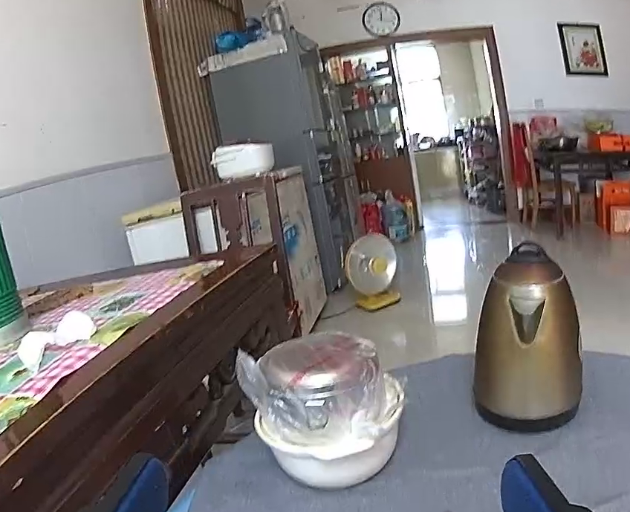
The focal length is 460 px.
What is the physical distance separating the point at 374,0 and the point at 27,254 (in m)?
3.887

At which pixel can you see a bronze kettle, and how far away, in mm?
(529, 344), 479 mm

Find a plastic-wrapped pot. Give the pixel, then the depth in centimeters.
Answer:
(328, 420), 44.7 centimeters

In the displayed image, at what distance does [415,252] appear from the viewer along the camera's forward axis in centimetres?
362.7

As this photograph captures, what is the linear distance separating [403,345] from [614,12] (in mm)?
4108

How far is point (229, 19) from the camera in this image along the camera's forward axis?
3293 millimetres

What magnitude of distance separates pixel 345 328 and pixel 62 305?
1.744 meters

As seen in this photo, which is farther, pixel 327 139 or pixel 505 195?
pixel 505 195

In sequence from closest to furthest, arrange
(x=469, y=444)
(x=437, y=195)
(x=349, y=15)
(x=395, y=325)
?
(x=469, y=444), (x=395, y=325), (x=349, y=15), (x=437, y=195)

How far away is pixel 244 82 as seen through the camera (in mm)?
2765

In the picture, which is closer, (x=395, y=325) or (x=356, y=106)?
(x=395, y=325)

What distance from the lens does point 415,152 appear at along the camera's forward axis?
4.689 meters

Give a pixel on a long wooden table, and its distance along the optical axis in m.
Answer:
(99, 365), 0.466 m

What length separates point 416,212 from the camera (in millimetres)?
4388

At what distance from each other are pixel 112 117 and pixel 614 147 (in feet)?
11.944

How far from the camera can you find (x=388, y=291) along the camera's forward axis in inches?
105.70

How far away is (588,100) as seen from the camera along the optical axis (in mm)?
3744

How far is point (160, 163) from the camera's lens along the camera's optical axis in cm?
228.6

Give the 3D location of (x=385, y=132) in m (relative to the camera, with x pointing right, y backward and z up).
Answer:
(0.677, -4.396, 1.235)

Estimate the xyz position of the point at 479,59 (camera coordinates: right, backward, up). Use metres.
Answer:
(1.576, -4.043, 2.008)
